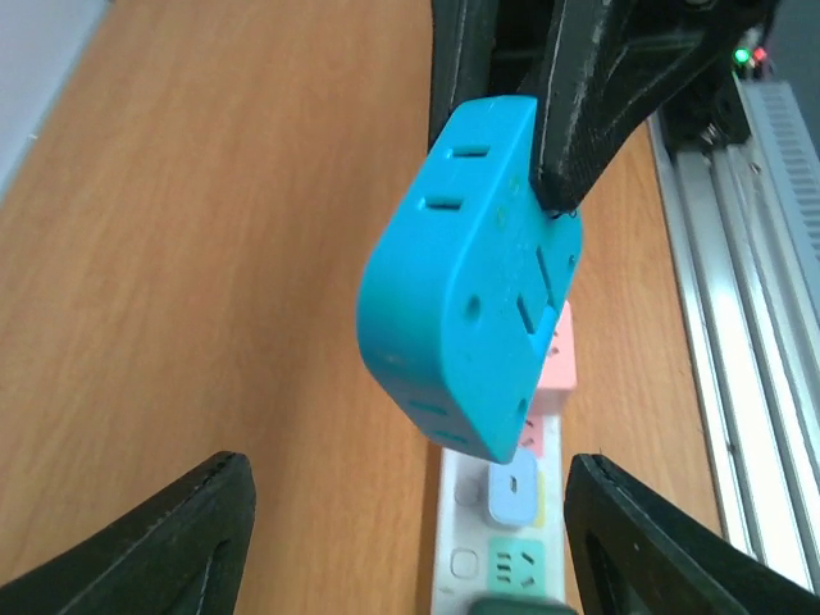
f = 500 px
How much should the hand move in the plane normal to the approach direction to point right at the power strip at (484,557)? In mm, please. 46 millimetres right, 202 millimetres down
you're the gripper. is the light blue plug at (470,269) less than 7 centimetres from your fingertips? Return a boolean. true
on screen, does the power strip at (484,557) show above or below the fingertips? below
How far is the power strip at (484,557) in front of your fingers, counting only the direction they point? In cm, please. 14 centimetres
